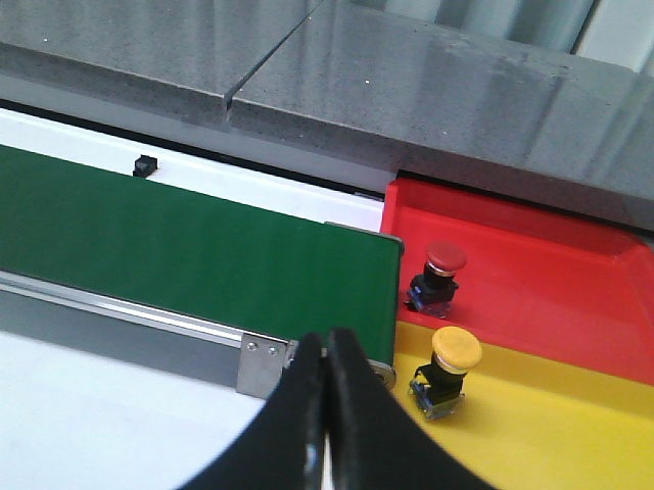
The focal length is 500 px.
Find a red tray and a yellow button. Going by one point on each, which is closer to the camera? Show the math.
Red tray: pixel (557, 286), depth ≈ 57.3 cm
Yellow button: pixel (457, 347), depth ≈ 37.4 cm
Comparison: 37.4 < 57.3
Closer: yellow button
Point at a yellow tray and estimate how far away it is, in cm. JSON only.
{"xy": [542, 423], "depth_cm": 42.4}
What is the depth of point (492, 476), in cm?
38.1
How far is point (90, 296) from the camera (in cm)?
36.9
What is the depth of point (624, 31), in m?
1.036
